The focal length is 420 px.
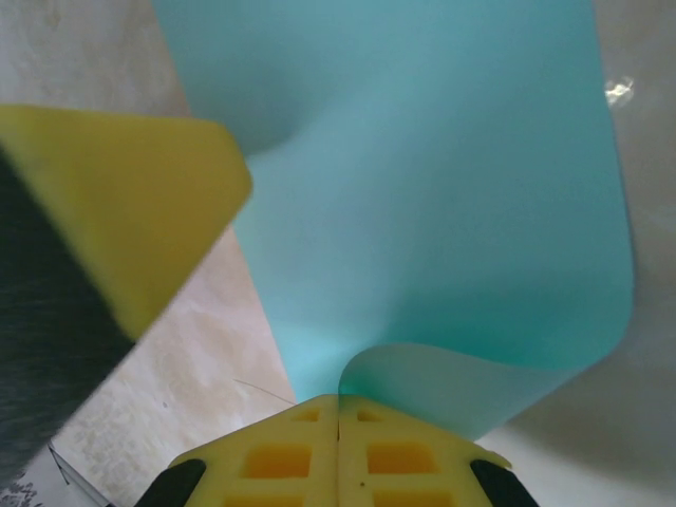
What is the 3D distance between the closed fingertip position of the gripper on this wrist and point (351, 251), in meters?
0.038

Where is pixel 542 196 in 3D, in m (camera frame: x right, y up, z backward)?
(0.035, 0.010, -0.070)

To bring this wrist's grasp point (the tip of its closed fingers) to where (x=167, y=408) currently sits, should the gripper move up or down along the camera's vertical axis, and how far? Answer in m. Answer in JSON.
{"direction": "down", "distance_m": 0.043}

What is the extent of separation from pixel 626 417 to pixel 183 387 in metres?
0.174

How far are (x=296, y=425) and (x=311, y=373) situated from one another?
0.173 feet

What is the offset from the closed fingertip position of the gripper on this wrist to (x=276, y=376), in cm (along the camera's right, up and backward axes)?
(-2.2, -0.5, -4.6)

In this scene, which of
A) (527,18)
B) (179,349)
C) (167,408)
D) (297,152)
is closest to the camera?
(527,18)

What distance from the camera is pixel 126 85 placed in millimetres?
134

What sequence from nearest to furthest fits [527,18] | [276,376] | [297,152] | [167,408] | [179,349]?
[527,18]
[297,152]
[276,376]
[179,349]
[167,408]

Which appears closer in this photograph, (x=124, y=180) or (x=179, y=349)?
(x=124, y=180)

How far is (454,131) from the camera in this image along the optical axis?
0.075 m

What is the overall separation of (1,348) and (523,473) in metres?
0.098

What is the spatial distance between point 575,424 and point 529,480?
2.1cm

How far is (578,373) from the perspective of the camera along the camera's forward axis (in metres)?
0.076

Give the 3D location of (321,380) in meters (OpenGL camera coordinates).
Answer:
(-0.005, -0.037, -0.125)

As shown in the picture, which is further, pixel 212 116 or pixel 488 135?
pixel 212 116

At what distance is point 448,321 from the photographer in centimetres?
9.0

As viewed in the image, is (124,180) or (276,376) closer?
(124,180)

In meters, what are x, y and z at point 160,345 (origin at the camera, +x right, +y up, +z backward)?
(-0.083, -0.041, -0.192)

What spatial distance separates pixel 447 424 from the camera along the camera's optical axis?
0.096m

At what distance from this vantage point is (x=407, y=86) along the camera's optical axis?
0.078 meters

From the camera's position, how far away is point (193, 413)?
19.6 cm

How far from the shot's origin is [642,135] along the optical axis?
5.9 cm

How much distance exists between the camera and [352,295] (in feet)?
0.344

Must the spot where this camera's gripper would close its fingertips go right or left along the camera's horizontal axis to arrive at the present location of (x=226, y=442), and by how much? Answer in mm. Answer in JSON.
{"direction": "left", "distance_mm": 19}

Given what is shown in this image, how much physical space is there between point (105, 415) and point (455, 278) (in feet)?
1.029

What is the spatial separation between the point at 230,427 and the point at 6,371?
144mm
